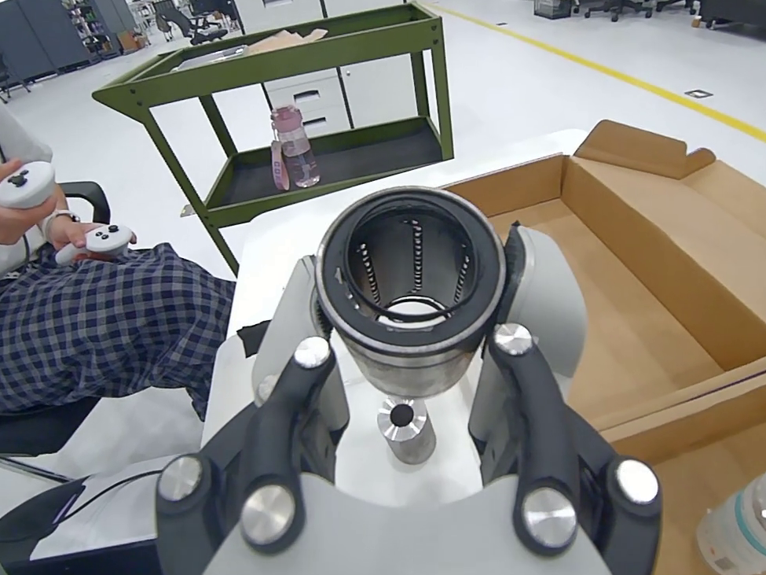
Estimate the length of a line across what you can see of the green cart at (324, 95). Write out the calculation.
Real size ≈ 67.0 cm
Opposite edges: (173, 176), (443, 33)
Apparent size = √((443 - 173)² + (176 - 33)²) = 306 px
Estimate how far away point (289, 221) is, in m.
0.606
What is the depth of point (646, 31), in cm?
309.1
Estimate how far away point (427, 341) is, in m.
0.096
